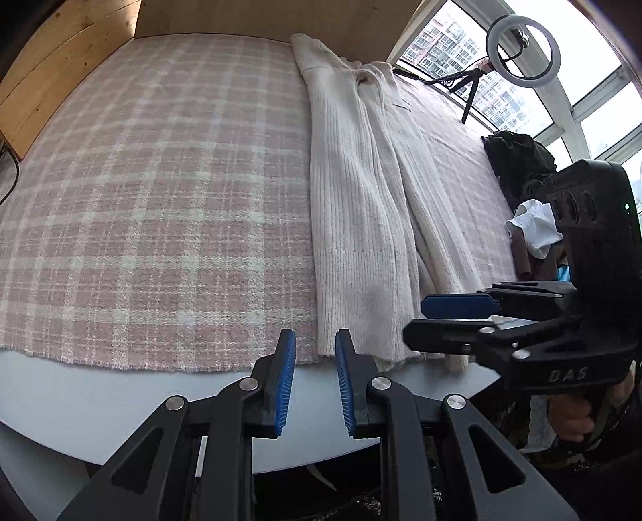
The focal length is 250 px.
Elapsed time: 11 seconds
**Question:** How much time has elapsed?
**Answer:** 11 seconds

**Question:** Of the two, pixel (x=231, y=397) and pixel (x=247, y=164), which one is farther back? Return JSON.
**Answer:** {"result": "pixel (x=247, y=164)"}

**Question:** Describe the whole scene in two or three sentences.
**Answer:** A cream knit garment lies on a pink and white plaid cloth spread over a white table. Black gripper jaws with blue tips reach in from the bottom, and another black gripper device with a hand near it is on the right. Behind the table are wooden panels, a ring light on a stand and large windows with a tall building outside.

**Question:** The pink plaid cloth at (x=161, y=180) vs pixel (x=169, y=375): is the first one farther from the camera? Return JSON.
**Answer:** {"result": true}

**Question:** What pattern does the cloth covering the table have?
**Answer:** Pink and white plaid

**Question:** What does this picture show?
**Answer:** It shows a gripper's view of a cream knit garment laid out on a cloth-covered table near large windows, with a second gripper at the right.

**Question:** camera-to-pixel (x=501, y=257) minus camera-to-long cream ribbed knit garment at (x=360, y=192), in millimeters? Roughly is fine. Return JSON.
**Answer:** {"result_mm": 131}

